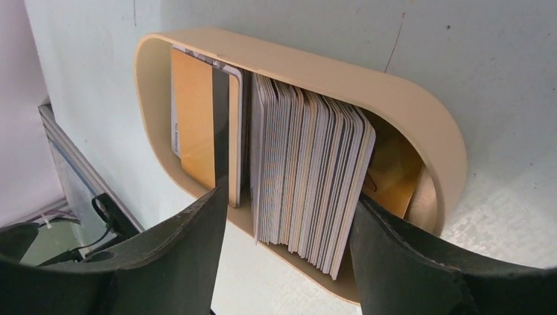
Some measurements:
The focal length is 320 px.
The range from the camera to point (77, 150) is 21 in.
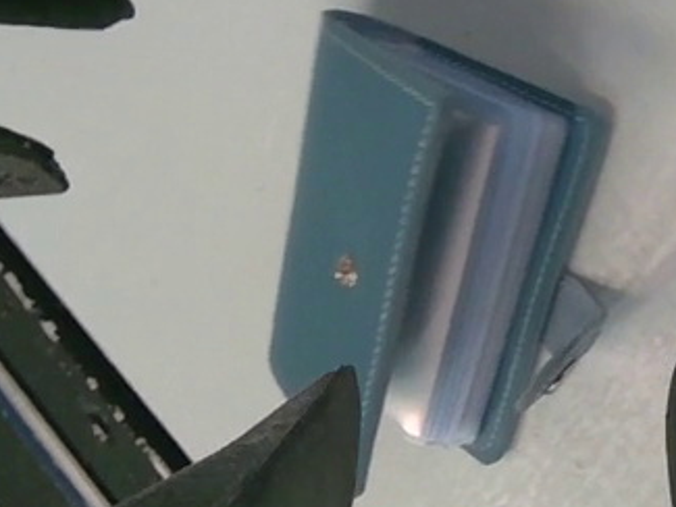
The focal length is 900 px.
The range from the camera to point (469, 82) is 8 in.
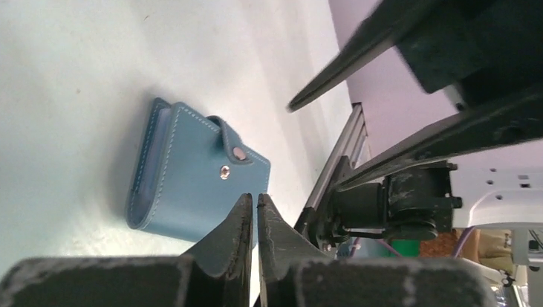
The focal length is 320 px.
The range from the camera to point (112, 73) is 7 in.
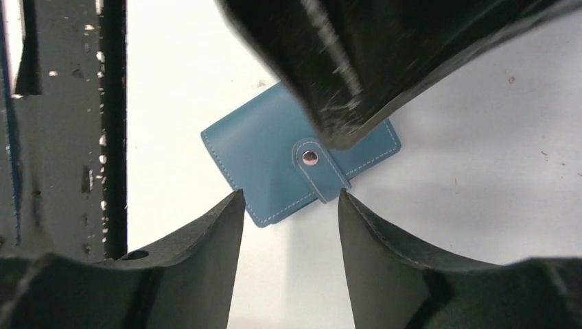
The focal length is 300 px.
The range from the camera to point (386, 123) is 7 in.
